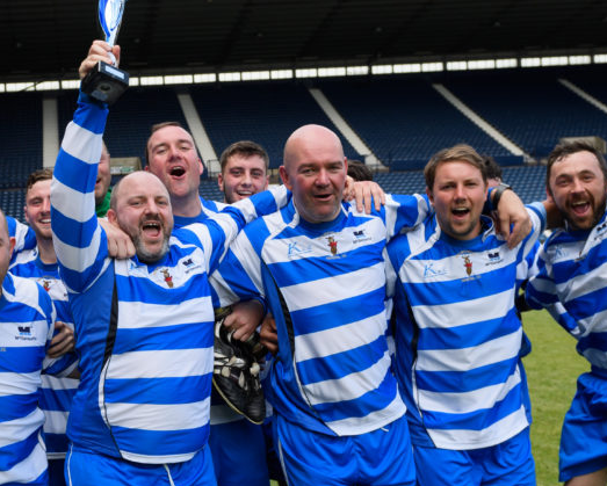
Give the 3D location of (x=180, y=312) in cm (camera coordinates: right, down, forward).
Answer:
(-48, 27, 297)

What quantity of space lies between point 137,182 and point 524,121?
32.7m

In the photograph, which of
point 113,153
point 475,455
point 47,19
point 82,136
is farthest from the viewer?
point 113,153

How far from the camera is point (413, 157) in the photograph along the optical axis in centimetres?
3111

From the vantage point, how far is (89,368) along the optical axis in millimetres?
2897

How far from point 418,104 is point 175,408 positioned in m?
32.7

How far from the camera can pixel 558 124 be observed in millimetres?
33877

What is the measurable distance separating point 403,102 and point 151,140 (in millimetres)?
31780

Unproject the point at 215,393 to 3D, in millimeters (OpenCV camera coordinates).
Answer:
(-398, 683, 3478)

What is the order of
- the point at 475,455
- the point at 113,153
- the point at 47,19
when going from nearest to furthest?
the point at 475,455 → the point at 47,19 → the point at 113,153

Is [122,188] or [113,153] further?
[113,153]

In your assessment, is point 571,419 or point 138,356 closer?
point 138,356

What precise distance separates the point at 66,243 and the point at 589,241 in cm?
232

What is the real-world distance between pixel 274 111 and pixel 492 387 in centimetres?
2999

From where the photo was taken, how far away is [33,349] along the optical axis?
290 centimetres

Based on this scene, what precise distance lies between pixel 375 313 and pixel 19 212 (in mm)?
23746

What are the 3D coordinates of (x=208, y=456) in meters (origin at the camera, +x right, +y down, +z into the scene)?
(-0.39, 0.87, 3.12)

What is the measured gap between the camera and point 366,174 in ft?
14.6

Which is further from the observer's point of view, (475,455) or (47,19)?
(47,19)

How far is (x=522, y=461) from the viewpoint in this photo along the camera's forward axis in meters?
3.52

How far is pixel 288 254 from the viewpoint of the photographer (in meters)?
3.35

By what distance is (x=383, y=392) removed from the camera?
11.0ft

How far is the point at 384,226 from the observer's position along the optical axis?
11.6 ft
